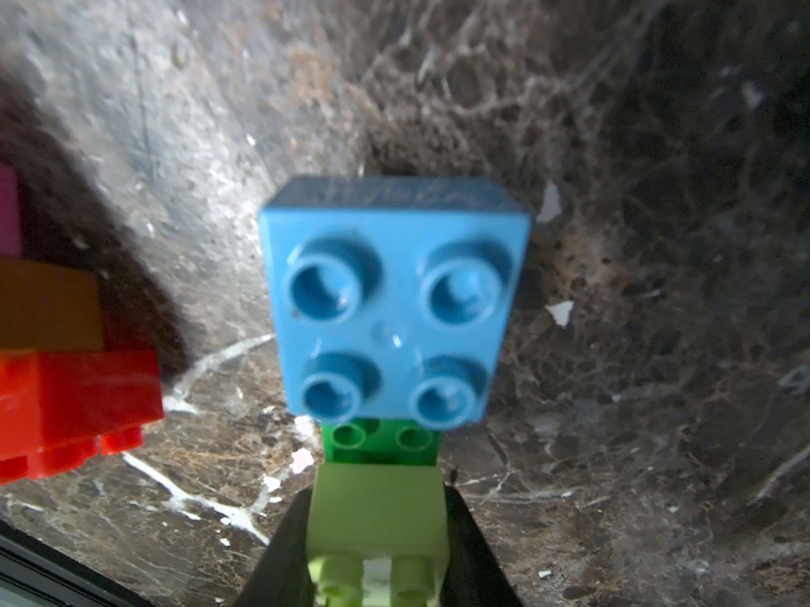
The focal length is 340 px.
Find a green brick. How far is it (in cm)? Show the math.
Pixel: (377, 549)
Endpoints: (307, 534), (447, 534)
Span in pixels = 447 − 307 = 140 px
True span ≈ 3.1 cm
Distance = focal length × true span / span in pixels = 340 × 3.1 / 140 = 7.5 cm
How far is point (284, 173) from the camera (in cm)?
7.4
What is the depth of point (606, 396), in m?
0.10
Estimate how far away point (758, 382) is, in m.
0.10
